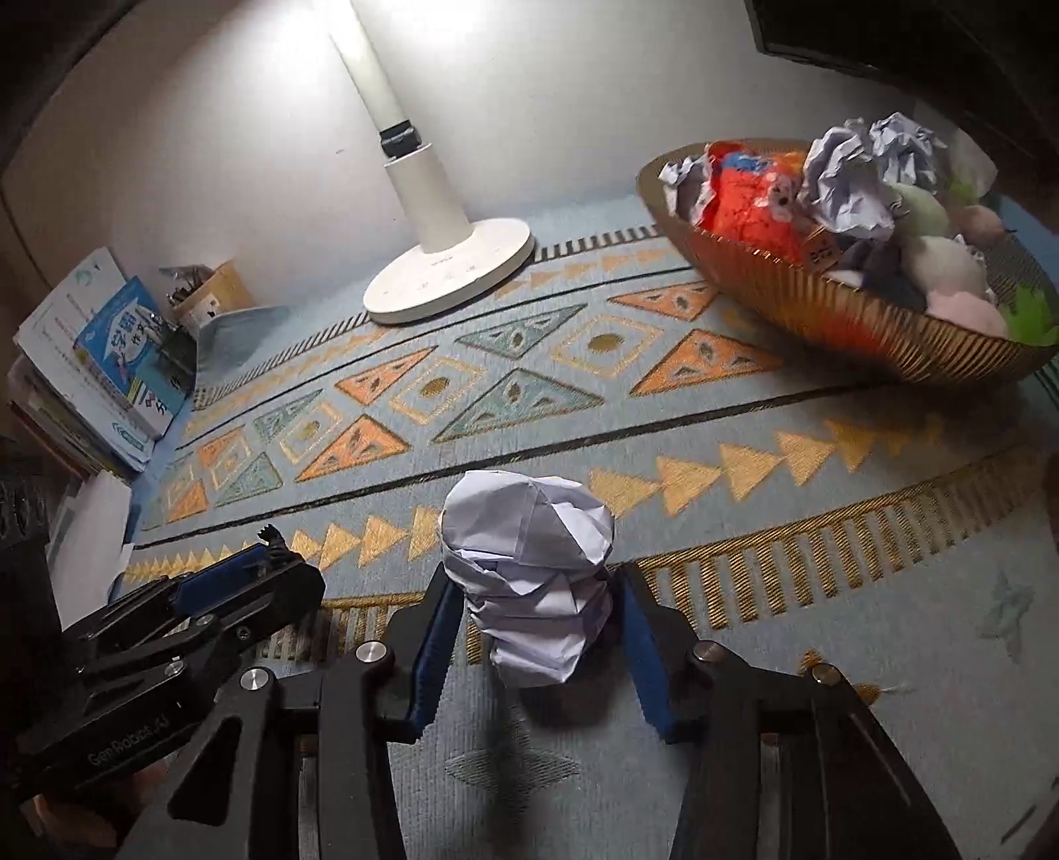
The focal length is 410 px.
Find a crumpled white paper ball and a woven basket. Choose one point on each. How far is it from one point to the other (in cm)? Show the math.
Crumpled white paper ball: pixel (529, 582), depth ≈ 9.8 cm
Woven basket: pixel (827, 310), depth ≈ 10.2 cm
Gap in the image plane ≈ 12.7 cm
Depth gap = 10.2 − 9.8 = 0.4 cm
Total distance = √(gap in the image plane² + depth gap²) = √(12.7² + 0.4²) = 12.7 cm
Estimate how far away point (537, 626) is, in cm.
10.2
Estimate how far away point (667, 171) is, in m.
0.163
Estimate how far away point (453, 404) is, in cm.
21.3
